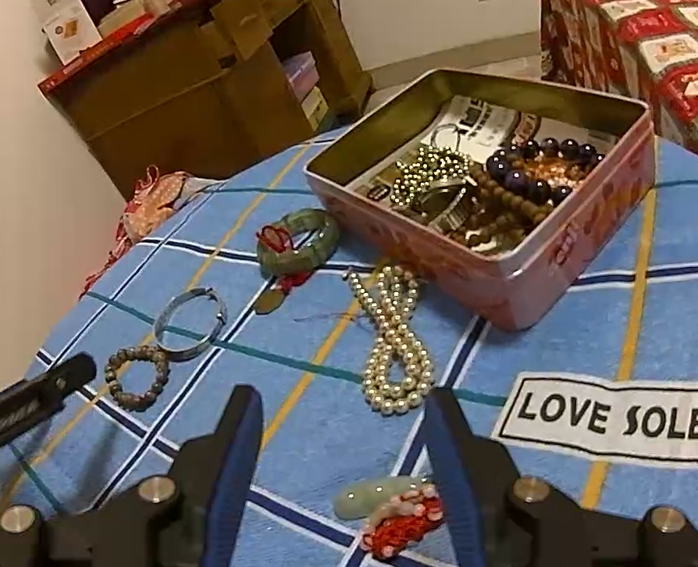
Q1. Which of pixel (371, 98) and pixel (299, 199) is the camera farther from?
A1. Pixel (371, 98).

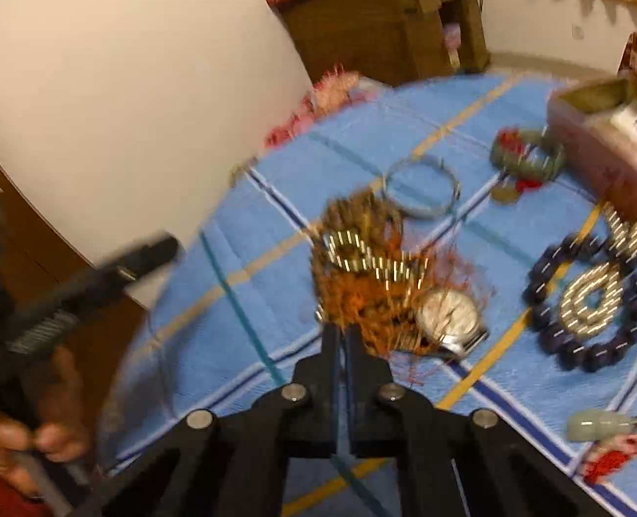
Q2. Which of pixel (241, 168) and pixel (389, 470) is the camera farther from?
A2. Pixel (241, 168).

